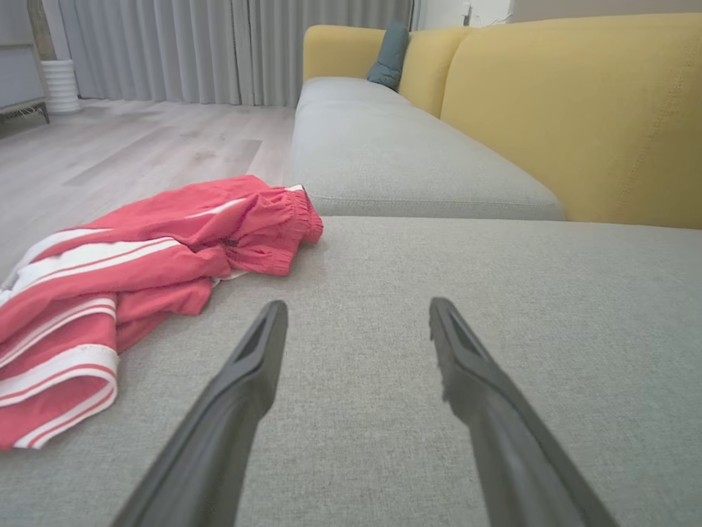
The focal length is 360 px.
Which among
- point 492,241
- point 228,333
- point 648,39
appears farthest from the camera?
point 648,39

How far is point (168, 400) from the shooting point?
0.713ft

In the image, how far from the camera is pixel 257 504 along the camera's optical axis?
0.566 feet

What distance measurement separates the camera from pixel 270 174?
1759 mm

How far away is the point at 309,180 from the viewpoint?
0.69 meters

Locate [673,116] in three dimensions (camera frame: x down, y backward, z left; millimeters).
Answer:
(-243, -569, -531)

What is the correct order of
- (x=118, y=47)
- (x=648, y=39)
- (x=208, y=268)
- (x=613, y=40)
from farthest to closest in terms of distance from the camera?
(x=118, y=47)
(x=613, y=40)
(x=648, y=39)
(x=208, y=268)

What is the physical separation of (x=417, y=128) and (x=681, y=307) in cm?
87.5

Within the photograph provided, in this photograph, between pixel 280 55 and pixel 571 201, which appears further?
pixel 280 55

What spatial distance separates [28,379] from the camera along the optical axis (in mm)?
208

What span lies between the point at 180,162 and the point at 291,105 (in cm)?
202.6

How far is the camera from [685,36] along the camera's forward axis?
550 mm

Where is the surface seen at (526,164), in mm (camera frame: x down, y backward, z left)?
(-255, -917, -450)

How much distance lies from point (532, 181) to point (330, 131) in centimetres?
52.0

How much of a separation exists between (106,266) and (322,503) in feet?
0.72

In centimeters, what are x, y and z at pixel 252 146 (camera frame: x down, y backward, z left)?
(-71.2, -220.2, 59.6)

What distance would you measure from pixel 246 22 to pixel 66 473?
3.84 meters

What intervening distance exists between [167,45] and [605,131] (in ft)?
12.22

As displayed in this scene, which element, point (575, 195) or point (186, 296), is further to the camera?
point (575, 195)

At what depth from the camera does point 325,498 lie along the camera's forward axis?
0.18 m

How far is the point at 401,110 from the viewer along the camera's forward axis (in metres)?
1.39

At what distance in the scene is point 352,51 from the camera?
99.76 inches

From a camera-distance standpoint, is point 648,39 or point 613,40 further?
point 613,40
